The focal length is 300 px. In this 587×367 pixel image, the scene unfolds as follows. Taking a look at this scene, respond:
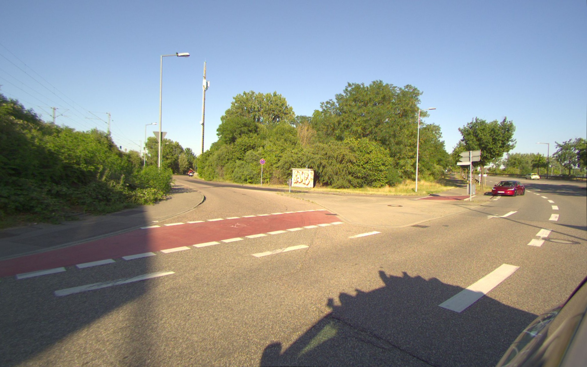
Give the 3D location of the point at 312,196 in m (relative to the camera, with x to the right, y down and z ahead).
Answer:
(1.53, 1.07, 20.31)

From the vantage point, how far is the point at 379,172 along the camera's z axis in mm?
33735

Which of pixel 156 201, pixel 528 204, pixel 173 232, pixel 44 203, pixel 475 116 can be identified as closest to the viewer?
pixel 173 232

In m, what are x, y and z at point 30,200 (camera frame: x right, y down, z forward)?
(-7.12, 0.55, 8.33)

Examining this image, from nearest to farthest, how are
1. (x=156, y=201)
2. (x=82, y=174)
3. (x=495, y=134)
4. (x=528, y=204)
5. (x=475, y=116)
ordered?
(x=82, y=174), (x=156, y=201), (x=528, y=204), (x=495, y=134), (x=475, y=116)

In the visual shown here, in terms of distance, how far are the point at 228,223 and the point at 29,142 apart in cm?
732

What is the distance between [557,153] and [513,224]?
255 ft

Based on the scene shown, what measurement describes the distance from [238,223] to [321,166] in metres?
25.3

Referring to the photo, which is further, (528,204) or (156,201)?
(528,204)

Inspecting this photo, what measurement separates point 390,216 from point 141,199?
10.1m

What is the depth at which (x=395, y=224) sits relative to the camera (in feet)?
32.7

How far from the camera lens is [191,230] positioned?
26.2 feet

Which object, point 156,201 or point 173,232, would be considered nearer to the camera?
point 173,232

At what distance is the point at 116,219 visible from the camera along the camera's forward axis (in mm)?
9068

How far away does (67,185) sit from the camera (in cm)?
1036

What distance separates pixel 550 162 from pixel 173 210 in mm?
96946

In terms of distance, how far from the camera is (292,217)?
1063cm

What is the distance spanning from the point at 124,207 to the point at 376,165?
1063 inches

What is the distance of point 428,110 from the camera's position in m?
46.3

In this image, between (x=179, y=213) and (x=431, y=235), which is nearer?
(x=431, y=235)

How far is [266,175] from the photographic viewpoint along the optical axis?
3892cm

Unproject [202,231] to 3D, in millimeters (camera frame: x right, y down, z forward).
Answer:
(-2268, 1286, 7899)

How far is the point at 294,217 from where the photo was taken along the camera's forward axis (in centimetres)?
1082
